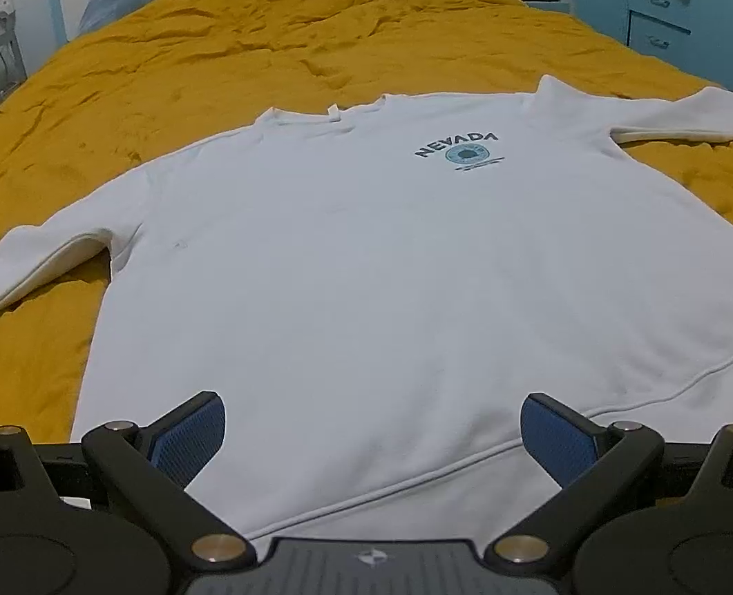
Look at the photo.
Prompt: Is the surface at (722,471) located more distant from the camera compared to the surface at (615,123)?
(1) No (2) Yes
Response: (1) No

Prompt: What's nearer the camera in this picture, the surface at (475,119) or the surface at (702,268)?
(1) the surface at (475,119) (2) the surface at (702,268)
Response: (2) the surface at (702,268)

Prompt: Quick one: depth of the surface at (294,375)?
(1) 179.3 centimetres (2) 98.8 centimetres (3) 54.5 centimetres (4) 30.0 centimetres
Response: (4) 30.0 centimetres

